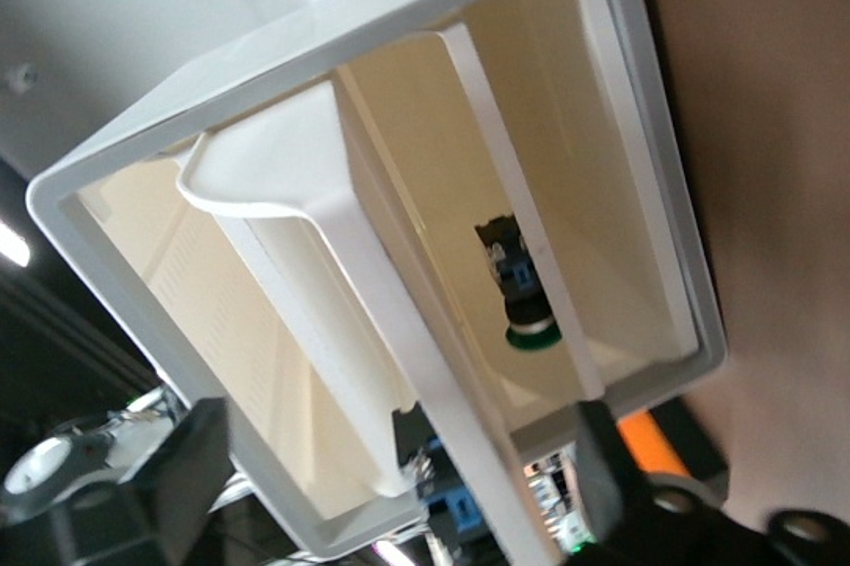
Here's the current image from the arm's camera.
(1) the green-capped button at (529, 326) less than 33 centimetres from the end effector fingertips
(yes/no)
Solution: Yes
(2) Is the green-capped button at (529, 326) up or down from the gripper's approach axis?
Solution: Down
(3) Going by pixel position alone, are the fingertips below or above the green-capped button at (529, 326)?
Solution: Below
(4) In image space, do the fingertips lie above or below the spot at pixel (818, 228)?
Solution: Below
